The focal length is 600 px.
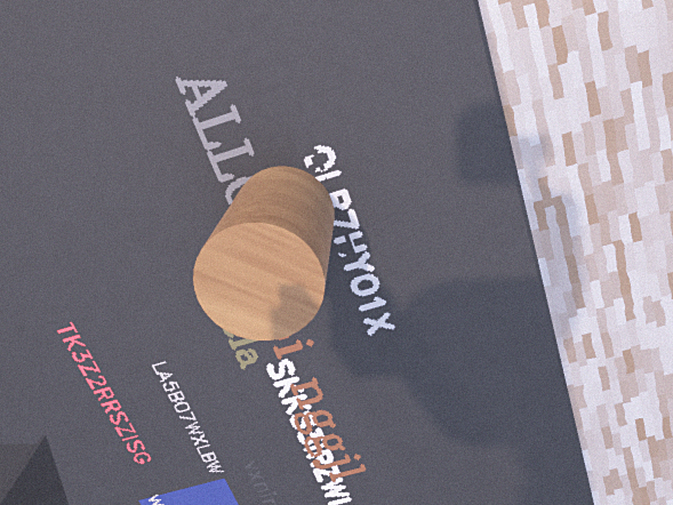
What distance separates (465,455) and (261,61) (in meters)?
0.197

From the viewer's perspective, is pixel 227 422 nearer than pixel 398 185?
No

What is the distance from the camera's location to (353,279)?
0.806 feet

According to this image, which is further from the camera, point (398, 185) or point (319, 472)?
point (319, 472)

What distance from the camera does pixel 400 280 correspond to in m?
0.245

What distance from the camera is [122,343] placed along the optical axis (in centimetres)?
26.3

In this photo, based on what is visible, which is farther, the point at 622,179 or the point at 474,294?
the point at 622,179

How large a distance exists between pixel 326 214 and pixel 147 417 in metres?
0.138

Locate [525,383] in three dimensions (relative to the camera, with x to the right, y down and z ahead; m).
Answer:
(0.084, 0.058, 0.262)

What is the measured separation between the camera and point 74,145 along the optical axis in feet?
0.751

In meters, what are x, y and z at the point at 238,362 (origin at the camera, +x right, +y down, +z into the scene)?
(-0.043, 0.048, 0.264)

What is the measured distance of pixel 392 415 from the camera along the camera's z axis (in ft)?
0.892

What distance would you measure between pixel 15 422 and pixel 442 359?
196 mm

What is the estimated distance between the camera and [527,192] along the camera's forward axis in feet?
2.837

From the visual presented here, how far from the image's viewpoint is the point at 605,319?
37.06 inches

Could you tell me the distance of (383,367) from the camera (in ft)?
0.860

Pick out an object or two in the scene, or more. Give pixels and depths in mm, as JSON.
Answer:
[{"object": "cylinder", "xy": [267, 256], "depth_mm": 176}]
